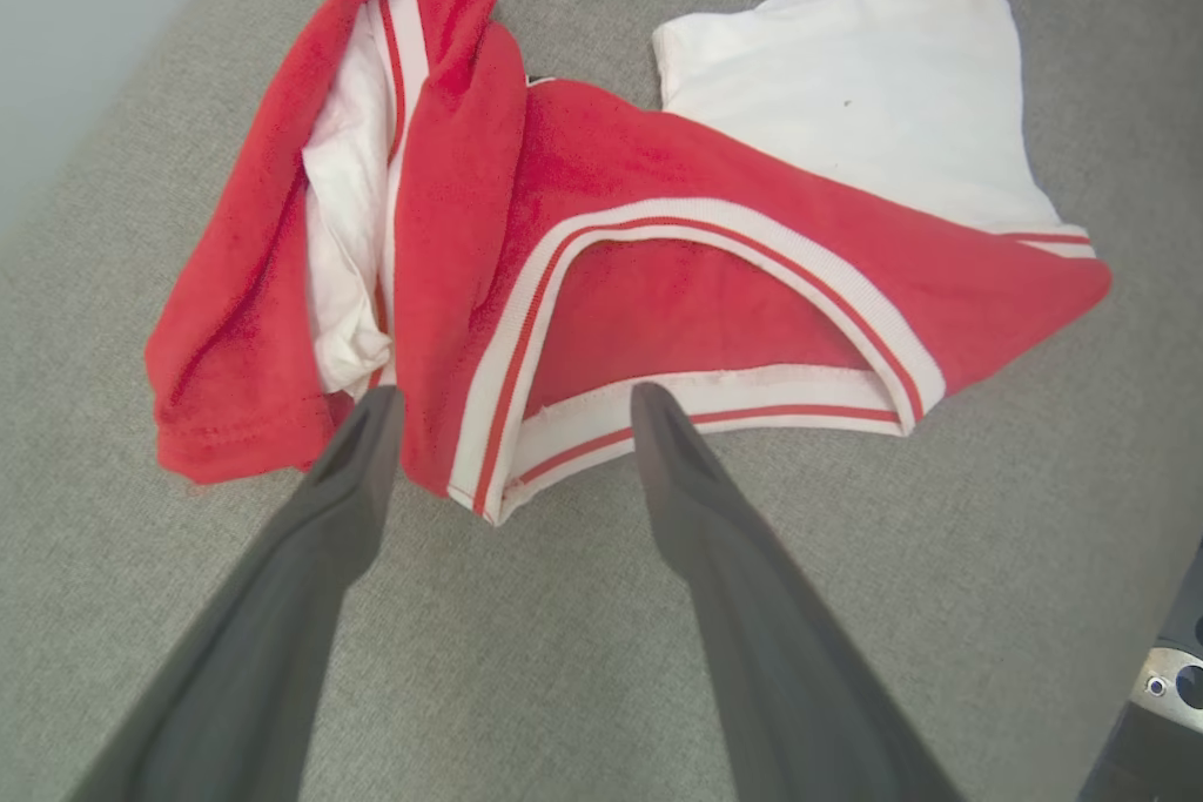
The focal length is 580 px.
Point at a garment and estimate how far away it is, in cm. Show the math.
Position in the image: (603, 251)
Edge pixels: (221, 202), (1068, 320)
Apparent span = sqrt((1068 - 221)^2 + (320 - 202)^2) = 855 px
Physical span: about 26.8 cm
Distance = focal length * physical span / apparent span = 580 * 26.8 / 855 = 18.2 cm
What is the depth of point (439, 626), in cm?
19.6
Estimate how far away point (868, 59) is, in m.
0.218
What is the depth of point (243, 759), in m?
0.053
